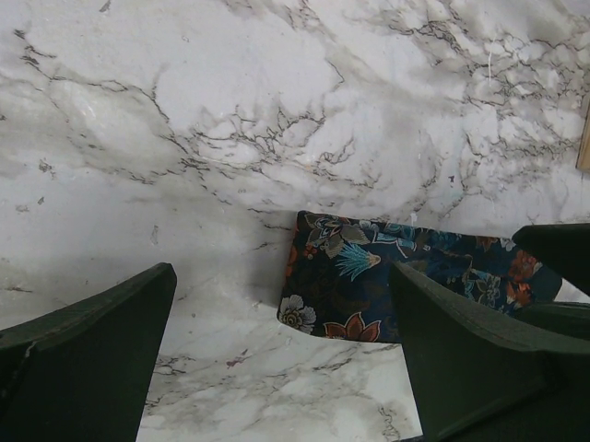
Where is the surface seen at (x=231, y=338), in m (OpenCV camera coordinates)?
(-0.038, 0.065, 0.207)

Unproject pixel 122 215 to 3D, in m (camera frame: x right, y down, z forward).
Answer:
(-0.084, -0.005, 0.172)

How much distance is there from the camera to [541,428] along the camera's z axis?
0.204 ft

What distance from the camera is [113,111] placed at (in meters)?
0.164

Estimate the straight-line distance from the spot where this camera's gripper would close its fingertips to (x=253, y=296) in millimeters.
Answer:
67

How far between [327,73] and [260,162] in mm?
68

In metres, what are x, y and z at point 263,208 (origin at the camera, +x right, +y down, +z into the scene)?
(-0.020, -0.010, 0.205)

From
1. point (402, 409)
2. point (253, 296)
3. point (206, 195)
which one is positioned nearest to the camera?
point (206, 195)

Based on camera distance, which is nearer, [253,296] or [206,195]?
[206,195]

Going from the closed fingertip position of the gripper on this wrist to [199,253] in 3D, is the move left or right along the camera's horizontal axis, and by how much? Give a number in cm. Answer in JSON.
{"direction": "left", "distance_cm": 4.5}

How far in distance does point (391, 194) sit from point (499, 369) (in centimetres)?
18.6

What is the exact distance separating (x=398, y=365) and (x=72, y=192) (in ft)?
0.797

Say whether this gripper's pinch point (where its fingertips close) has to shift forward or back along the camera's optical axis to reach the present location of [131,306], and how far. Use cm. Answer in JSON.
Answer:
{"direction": "back", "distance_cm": 3.8}

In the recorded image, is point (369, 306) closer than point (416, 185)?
Yes

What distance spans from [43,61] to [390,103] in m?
0.190

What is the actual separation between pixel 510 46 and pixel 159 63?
0.889ft

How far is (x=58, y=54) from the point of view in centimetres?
15.2

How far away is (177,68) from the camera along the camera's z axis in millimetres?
175

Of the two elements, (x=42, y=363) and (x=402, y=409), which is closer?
(x=42, y=363)

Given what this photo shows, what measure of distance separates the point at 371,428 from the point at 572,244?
0.617 ft

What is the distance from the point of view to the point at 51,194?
157 mm

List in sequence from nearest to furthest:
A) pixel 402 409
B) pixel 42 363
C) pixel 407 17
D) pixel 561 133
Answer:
pixel 42 363
pixel 407 17
pixel 402 409
pixel 561 133

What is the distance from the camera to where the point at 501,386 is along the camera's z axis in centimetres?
6.9

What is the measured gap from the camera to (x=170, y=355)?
19.1cm

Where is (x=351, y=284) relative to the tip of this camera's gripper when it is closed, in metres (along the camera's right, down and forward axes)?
(0.035, 0.012, 0.044)

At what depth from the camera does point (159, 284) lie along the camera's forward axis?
0.439 ft

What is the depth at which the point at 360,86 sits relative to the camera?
0.225 m
